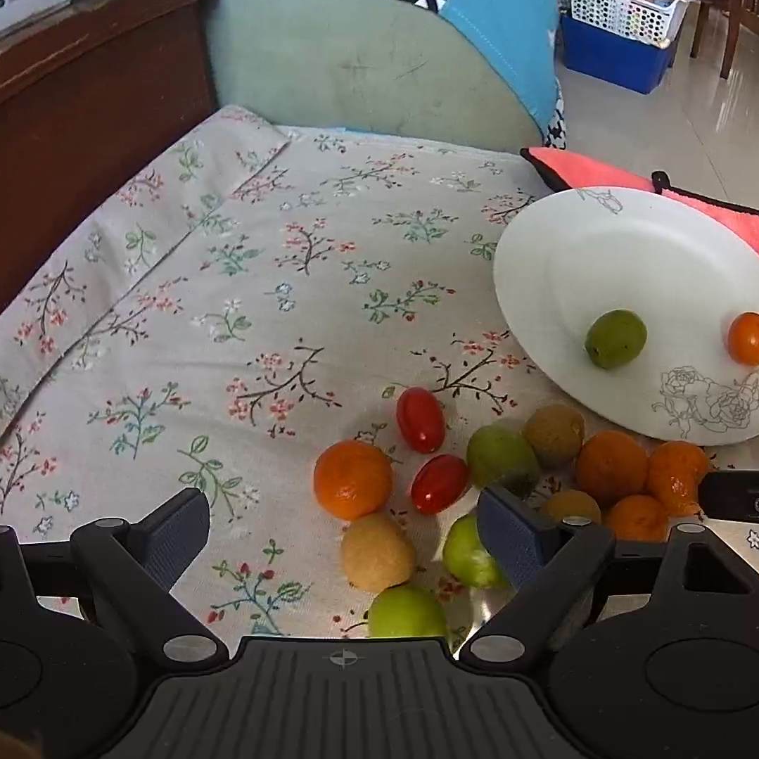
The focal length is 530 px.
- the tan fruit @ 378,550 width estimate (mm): 27
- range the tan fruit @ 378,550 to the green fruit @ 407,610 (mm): 25
